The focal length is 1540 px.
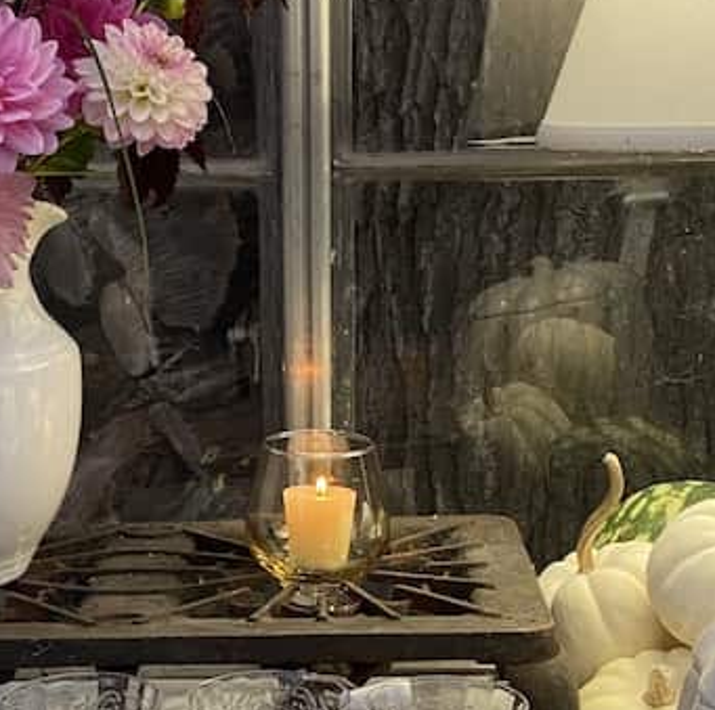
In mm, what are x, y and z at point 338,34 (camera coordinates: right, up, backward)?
(-18, 303, -1464)

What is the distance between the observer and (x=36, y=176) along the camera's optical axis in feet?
3.52

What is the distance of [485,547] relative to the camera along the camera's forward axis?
1.28 metres

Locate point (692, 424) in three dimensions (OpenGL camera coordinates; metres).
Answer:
(0.34, -0.07, -1.56)

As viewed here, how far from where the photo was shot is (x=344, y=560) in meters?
1.18

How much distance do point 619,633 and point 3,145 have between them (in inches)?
24.6

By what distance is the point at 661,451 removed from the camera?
156 centimetres

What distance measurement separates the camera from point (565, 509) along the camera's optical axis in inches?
61.8

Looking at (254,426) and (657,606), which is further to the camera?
(254,426)

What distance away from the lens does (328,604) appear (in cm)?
114

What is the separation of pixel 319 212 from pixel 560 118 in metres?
0.38

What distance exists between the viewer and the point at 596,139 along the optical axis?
1124mm

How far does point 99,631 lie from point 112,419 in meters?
0.47

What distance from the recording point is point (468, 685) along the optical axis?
3.19 ft

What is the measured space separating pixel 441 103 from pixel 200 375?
36 cm

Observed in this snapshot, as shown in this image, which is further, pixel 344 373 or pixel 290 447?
pixel 344 373

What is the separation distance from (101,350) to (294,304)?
196 millimetres

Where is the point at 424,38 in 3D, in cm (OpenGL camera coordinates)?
(6, 30, -147)

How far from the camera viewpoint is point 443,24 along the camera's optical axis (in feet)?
4.82

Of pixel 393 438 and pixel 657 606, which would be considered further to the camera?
pixel 393 438

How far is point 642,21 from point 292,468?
42cm
